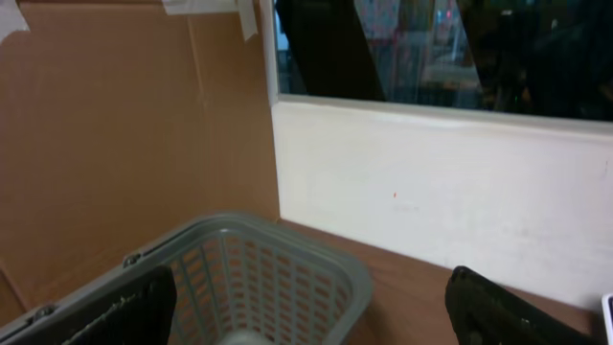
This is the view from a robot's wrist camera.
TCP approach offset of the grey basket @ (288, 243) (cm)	28.5
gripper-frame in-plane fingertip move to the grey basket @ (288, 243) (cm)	left: 2.9 / down: 21.4
